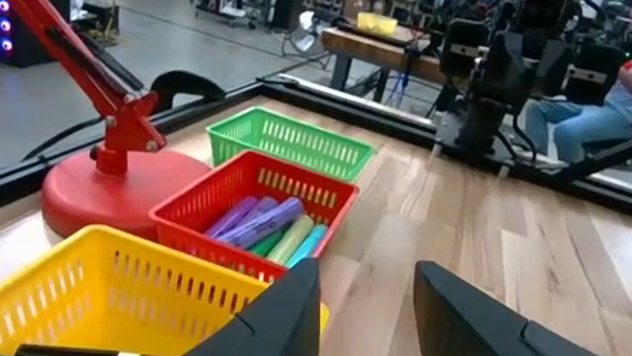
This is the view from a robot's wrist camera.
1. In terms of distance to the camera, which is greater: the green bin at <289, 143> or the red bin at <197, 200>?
The green bin.
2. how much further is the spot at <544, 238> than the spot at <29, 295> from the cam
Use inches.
Roughly 11.7 in.
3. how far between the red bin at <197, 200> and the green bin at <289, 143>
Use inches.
Roughly 8.0 in.
